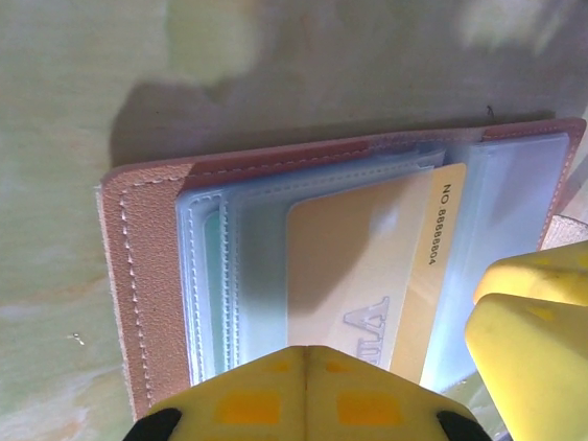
(1) Is the gold credit card located at (370, 267) nearer than 7 centimetres to the camera or not?
Solution: nope
(2) Is point (231, 238) nearer than 10 centimetres to the camera or not?
Solution: yep
(3) Is point (545, 269) nearer than 6 centimetres to the camera or not?
Solution: nope
(4) Is point (221, 424) nearer than 10 centimetres to the camera or not?
Solution: yep
(5) Is point (566, 323) nearer than 20 centimetres to the camera or not?
Solution: yep
(6) Is point (202, 95) nearer than 5 centimetres to the camera or not?
Solution: nope
(7) Please tell me the depth of point (194, 105) as seen from the camera. (in centimeters) A rough figure will do.
Solution: approximately 7 centimetres
(8) Range to point (386, 101) (centimeters)? A rough figure will do.
Solution: approximately 10 centimetres
